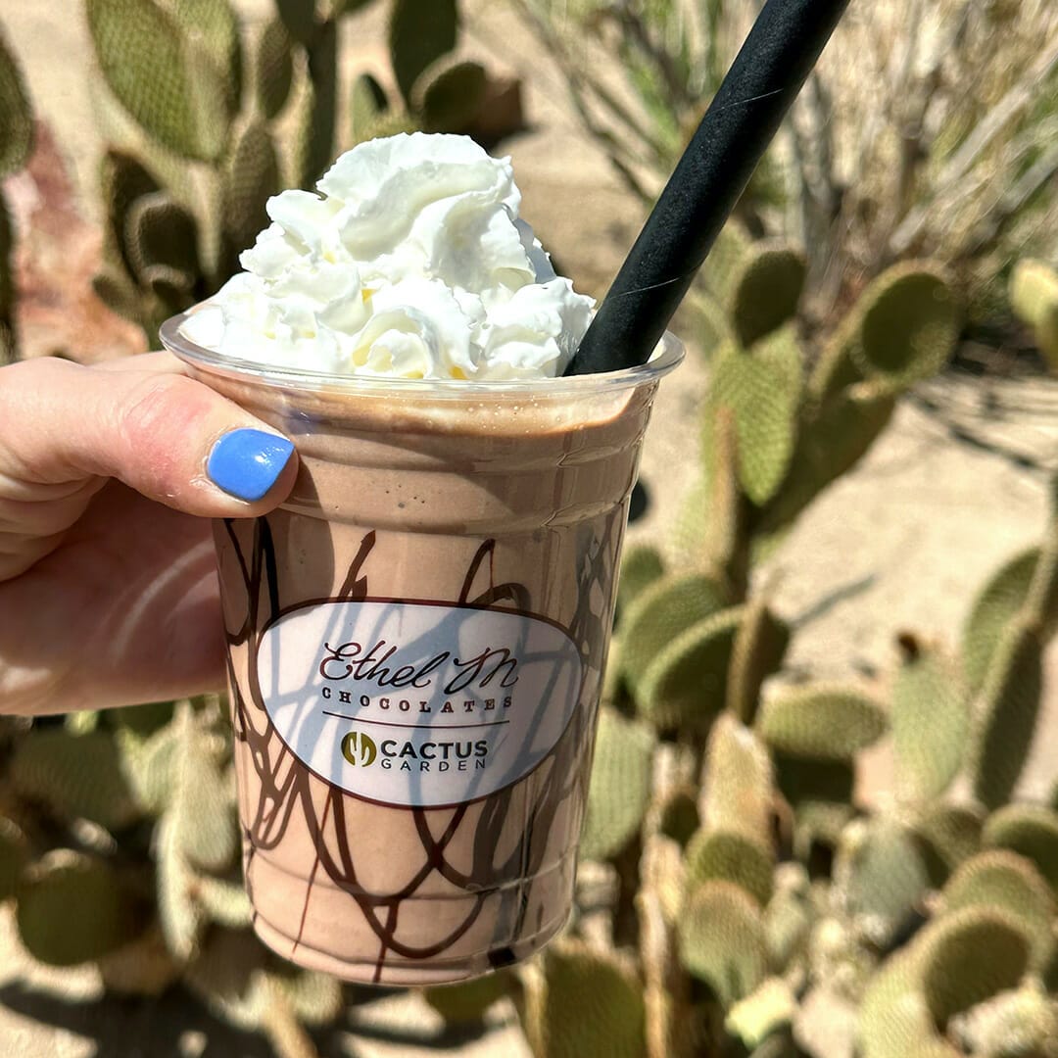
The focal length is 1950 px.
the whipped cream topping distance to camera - 0.361 metres
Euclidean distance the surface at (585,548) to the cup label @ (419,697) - 0.043 metres
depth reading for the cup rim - 0.336 metres
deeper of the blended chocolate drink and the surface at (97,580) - The surface at (97,580)
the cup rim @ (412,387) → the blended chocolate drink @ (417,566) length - 0.036 metres
